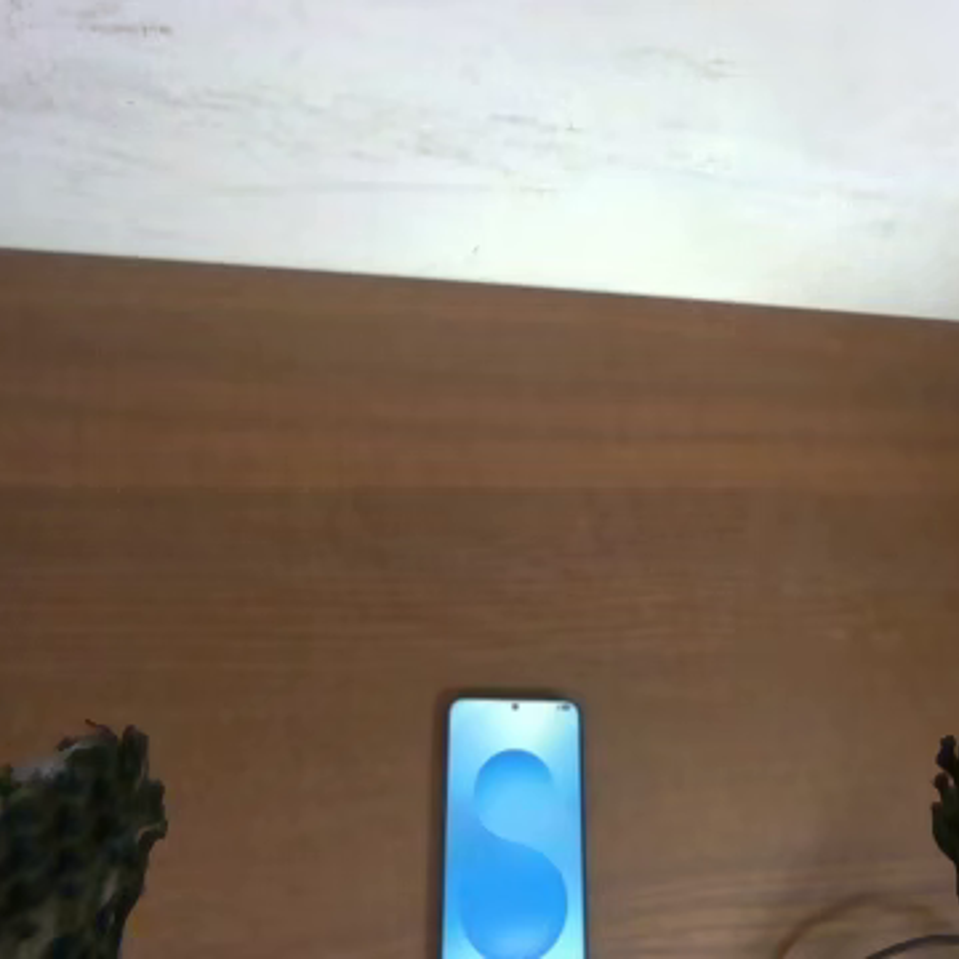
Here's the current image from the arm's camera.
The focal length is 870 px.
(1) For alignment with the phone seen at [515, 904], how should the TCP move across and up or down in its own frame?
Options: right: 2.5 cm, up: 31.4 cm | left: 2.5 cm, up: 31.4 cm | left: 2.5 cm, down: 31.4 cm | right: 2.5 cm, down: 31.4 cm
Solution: left: 2.5 cm, down: 31.4 cm
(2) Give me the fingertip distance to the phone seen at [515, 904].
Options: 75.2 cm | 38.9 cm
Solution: 38.9 cm
